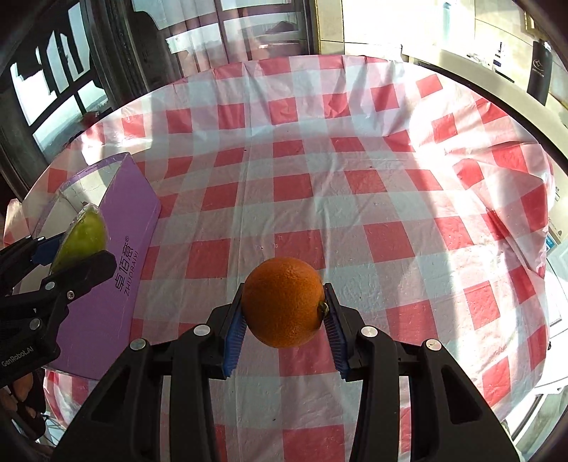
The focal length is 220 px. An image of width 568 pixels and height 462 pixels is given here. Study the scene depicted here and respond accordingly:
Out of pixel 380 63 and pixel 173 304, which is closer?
pixel 173 304

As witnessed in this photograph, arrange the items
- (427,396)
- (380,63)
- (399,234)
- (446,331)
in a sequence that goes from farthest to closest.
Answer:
(380,63) > (399,234) > (446,331) > (427,396)

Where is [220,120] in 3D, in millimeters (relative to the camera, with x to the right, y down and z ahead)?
(-131, -237, 390)

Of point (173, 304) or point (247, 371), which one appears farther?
point (173, 304)

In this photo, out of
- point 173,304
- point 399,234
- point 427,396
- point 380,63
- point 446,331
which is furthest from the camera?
point 380,63

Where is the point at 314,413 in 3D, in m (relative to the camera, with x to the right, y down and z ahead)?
(0.027, 0.163, 0.152)

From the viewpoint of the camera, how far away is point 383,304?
207 mm

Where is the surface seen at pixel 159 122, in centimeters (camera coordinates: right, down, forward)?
(-26.3, -23.9, 35.7)

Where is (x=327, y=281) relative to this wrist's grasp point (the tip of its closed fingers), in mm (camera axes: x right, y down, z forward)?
(45, 12, 101)

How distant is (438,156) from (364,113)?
0.178 metres

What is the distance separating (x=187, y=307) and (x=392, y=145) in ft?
1.465

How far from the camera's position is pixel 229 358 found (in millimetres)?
71

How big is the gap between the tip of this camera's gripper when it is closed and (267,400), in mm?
124

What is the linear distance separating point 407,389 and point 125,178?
0.410m

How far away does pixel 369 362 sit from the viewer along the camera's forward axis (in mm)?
64

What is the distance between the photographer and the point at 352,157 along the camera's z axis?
35.5cm

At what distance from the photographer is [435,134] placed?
0.312 meters

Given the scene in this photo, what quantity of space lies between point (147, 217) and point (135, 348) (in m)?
0.278

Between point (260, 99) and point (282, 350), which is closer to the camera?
point (282, 350)

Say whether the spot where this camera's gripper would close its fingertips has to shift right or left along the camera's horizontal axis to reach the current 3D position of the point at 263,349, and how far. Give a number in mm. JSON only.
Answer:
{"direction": "left", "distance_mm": 22}

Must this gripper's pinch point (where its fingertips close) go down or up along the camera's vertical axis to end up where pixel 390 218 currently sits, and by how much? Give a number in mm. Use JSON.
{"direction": "up", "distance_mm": 61}

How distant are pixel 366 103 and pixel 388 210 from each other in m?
0.264

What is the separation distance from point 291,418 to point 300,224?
224 millimetres

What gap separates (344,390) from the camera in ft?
0.533

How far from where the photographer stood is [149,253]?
11.03 inches

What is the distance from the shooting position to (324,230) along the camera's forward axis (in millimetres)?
270

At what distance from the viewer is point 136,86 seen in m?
0.347
